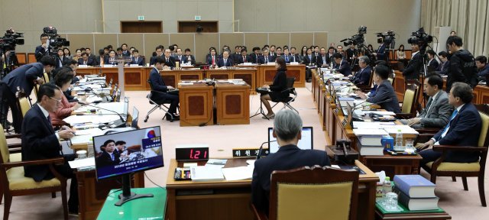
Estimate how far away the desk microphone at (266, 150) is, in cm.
307.2
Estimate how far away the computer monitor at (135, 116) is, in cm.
364.8
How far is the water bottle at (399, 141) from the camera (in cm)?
381.1
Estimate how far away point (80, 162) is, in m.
3.340
